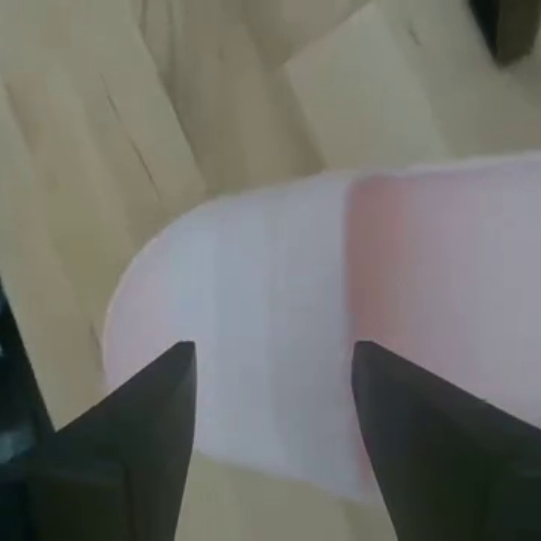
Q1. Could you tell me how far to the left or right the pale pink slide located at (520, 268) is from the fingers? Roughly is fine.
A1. Right 7 centimeters

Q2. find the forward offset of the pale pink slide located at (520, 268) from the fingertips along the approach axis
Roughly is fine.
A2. About 4 centimeters

